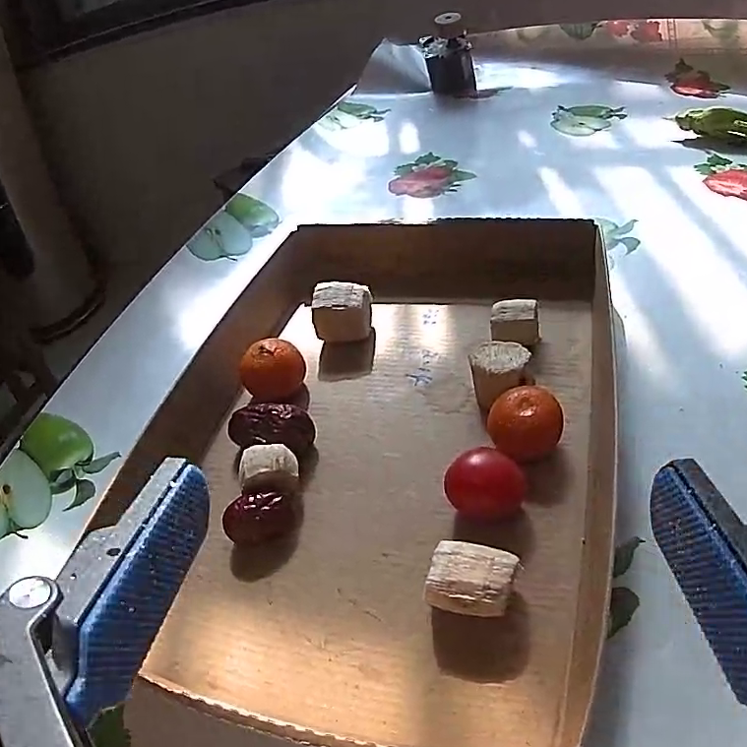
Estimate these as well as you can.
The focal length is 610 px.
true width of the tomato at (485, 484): 1.3 in
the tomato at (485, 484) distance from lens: 9.0 in
